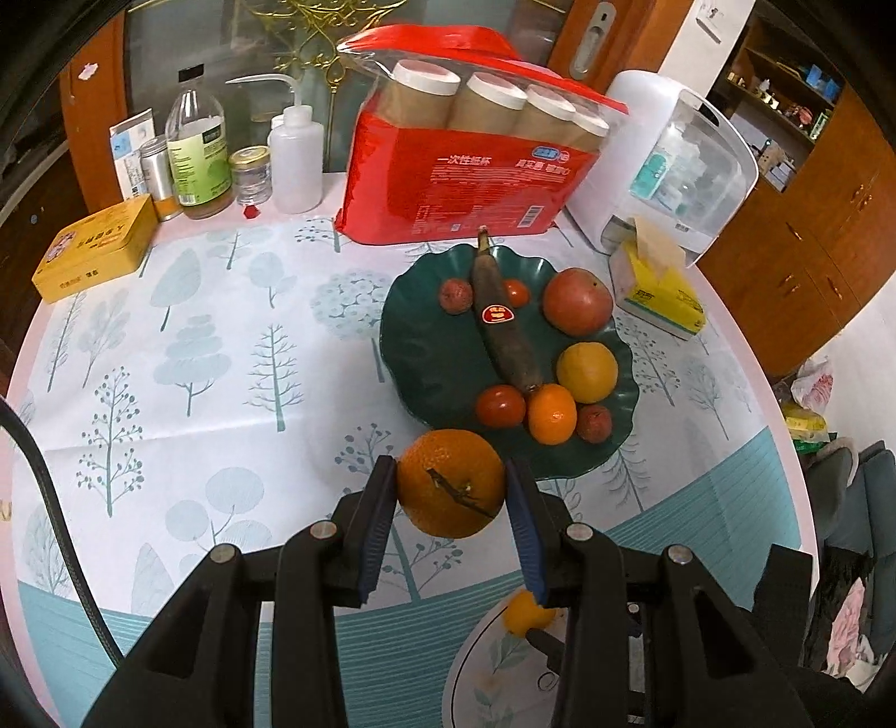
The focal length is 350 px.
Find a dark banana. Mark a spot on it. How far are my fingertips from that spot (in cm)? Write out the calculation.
Where the fingertips would meet: at (445, 469), depth ≈ 13.1 cm
Dark banana: at (503, 331), depth ≈ 26.7 cm
Ahead = object depth − fingertip depth = 26.7 − 13.1 = 13.6 cm
Right of the fingertips ≈ 4.5 cm
Down from the fingertips ≈ -7.3 cm
Total distance = √(ahead² + right² + down²) = √(13.6² + 4.5² + (-7.3)²) = 16.1 cm
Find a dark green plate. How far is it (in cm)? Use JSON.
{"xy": [426, 342], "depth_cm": 28.5}
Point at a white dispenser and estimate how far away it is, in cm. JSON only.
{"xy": [678, 168], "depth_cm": 36.5}
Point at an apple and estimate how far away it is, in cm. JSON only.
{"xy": [577, 303], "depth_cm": 29.4}
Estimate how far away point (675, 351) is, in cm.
38.3
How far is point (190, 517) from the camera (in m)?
0.174
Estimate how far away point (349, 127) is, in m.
0.388
